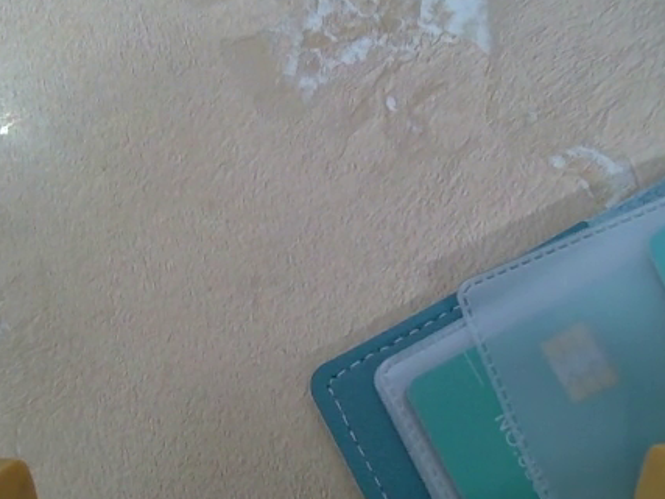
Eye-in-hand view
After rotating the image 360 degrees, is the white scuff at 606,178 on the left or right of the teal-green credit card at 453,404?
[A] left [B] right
B
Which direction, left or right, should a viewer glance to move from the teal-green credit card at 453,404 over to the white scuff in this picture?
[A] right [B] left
A
